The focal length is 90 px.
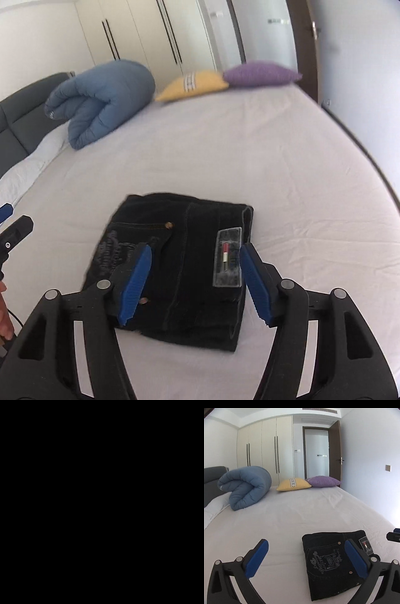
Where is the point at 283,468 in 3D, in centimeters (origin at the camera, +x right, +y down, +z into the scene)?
(-51.0, -103.4, 236.2)

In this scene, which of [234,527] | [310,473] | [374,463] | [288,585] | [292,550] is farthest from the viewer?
[310,473]

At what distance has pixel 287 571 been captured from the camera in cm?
26.6

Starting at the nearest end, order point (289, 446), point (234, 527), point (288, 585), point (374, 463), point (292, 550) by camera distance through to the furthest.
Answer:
1. point (288, 585)
2. point (292, 550)
3. point (234, 527)
4. point (374, 463)
5. point (289, 446)

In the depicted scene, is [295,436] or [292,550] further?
[295,436]

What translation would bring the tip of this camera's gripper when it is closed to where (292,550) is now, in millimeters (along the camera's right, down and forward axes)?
(-47, 144, 228)

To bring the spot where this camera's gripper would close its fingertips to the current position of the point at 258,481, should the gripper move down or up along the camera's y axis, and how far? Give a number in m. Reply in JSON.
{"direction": "up", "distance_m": 0.284}

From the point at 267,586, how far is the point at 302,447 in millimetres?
3019

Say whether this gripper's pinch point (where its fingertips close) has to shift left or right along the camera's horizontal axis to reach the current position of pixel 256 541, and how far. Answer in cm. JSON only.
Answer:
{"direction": "left", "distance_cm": 23.6}

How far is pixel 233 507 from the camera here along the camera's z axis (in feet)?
2.41

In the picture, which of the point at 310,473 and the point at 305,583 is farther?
the point at 310,473

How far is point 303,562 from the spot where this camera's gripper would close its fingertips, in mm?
239

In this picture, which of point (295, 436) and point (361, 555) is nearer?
point (361, 555)

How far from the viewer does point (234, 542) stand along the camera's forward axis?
0.38 metres

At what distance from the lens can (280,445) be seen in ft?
6.41

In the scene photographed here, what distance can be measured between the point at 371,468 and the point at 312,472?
218.4cm

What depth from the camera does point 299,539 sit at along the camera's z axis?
0.41 meters

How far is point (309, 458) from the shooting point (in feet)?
9.63

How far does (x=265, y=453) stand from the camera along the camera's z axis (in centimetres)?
197.7

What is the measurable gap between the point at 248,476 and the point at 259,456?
1699mm

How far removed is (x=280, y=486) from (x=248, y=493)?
39.9 cm

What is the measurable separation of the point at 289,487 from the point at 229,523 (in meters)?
0.72

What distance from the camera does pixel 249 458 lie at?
1.93 m

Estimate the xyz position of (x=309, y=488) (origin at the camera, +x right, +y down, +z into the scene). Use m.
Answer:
(0.083, -0.206, 1.076)

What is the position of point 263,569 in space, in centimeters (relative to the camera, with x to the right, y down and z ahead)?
(-15.0, 23.6, 26.5)

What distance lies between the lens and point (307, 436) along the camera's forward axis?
2471mm

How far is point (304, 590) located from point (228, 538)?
492 millimetres
